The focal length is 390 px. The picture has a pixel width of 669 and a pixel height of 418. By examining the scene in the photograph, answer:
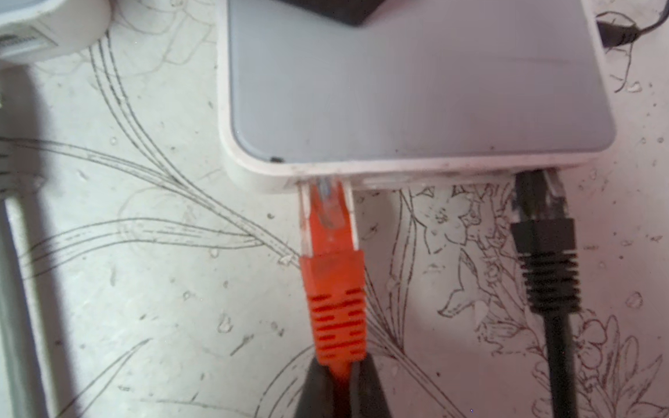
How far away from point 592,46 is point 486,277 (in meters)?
0.072

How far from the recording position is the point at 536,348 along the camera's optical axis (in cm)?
13.4

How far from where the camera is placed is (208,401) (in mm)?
118

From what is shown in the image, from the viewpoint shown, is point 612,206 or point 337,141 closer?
point 337,141

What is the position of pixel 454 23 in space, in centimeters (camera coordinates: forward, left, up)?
(9.3, -3.0, 4.4)

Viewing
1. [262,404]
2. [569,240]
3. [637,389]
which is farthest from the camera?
[637,389]

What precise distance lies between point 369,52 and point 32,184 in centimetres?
9.6

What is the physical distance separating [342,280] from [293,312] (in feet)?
0.129

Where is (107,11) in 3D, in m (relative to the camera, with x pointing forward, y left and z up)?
(0.107, 0.065, 0.053)

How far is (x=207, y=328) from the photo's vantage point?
0.117m

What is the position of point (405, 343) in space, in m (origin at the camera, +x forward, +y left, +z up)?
(0.127, -0.022, -0.038)

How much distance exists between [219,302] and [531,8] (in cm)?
11.6

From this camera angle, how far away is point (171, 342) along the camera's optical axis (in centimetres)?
11.5

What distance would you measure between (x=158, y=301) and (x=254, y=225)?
0.105 feet

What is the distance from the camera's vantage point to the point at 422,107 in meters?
0.088

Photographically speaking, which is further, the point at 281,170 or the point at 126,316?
the point at 126,316

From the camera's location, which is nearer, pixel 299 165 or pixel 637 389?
pixel 299 165

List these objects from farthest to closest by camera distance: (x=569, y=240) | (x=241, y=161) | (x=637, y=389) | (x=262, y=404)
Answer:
(x=637, y=389) → (x=262, y=404) → (x=569, y=240) → (x=241, y=161)

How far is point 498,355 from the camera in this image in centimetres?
13.2

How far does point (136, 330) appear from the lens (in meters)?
0.114

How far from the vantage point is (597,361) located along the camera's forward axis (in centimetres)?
13.8

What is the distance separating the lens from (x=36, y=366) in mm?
103
